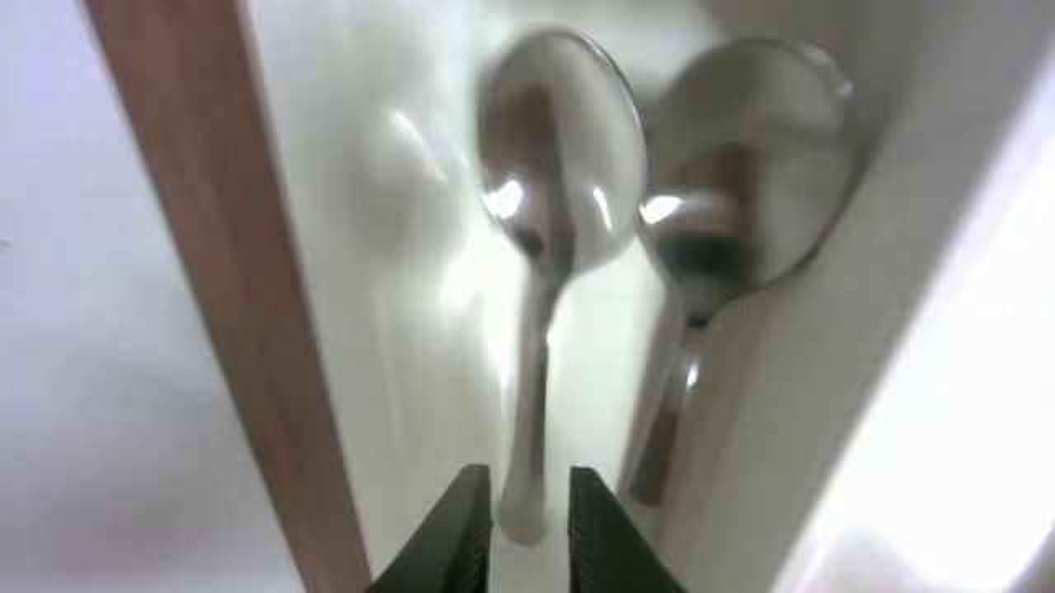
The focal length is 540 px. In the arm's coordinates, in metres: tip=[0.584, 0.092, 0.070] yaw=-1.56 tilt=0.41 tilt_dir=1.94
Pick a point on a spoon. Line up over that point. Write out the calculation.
Spoon: pixel (752, 145)
Where the gripper would land: (619, 294)
Gap right in the image ~ 0.025 m
Gap up in the image ~ 0.047 m
Image right, in the arm's axes = (cos(yaw), sin(yaw)) = (cos(-1.56), sin(-1.56)) = (0.011, -1.000)
Image up, in the arm's axes = (-sin(yaw), cos(yaw)) = (1.000, 0.011)
Move = gap right * image right + gap up * image up = 0.025 * (0.011, -1.000) + 0.047 * (1.000, 0.011) = (0.047, -0.024) m
Goal = tip + move = (0.584, 0.092) + (0.047, -0.024) = (0.631, 0.068) m
Length of the move = sqrt(0.047**2 + (-0.024)**2) = 0.053 m
Already lined up (within 0.02 m)? 0.053 >= 0.02, so no
